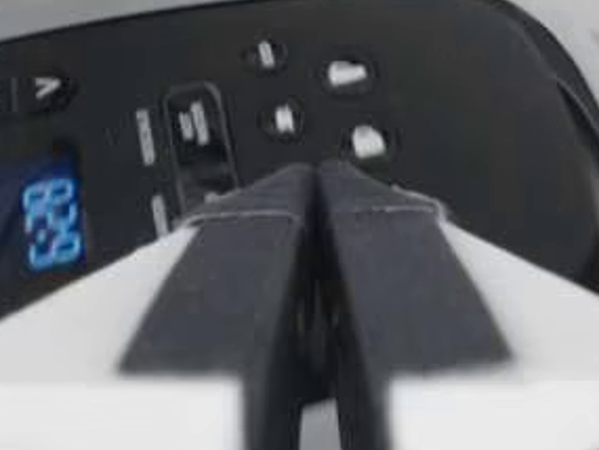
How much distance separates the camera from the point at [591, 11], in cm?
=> About 25.3 cm
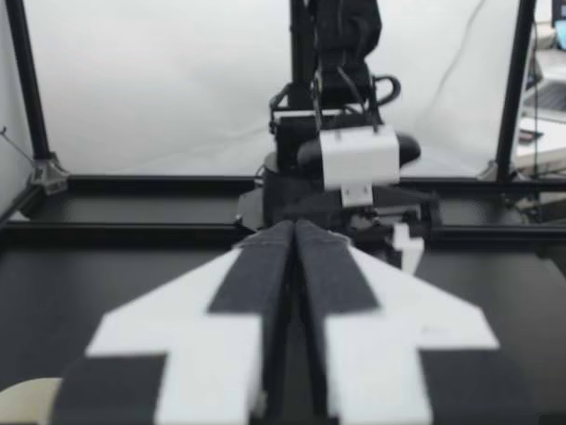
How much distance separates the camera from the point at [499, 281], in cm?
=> About 68.0 cm
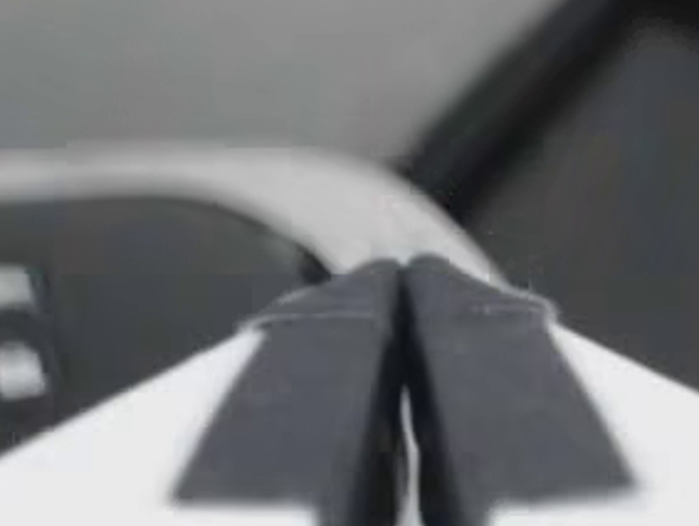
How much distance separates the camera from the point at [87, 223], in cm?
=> About 20.4 cm
